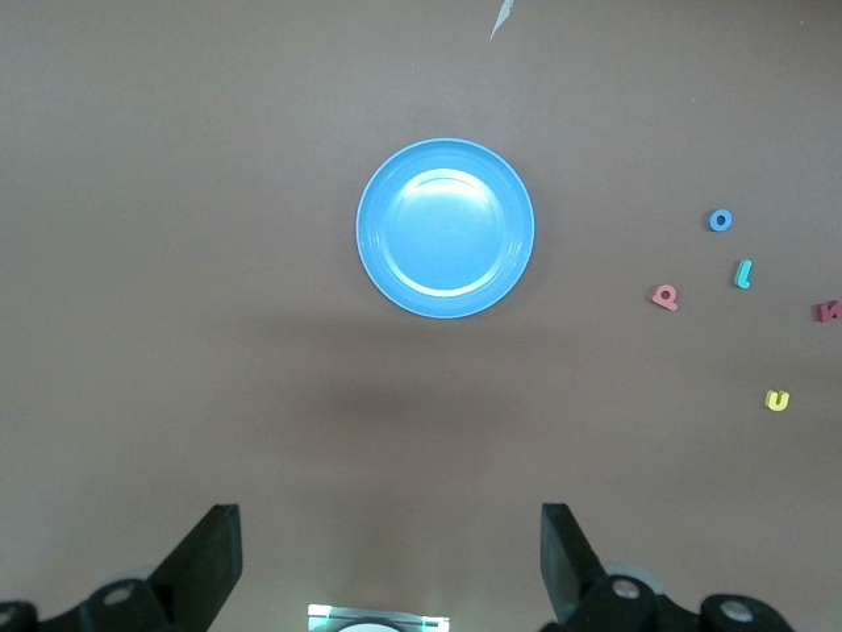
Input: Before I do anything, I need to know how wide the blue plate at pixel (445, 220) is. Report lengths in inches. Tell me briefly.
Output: To fit around the blue plate at pixel (445, 220), the fingers should spread 7.7 inches.
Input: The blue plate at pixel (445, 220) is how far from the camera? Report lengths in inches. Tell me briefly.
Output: Looking through the camera, the blue plate at pixel (445, 220) is about 22.8 inches away.
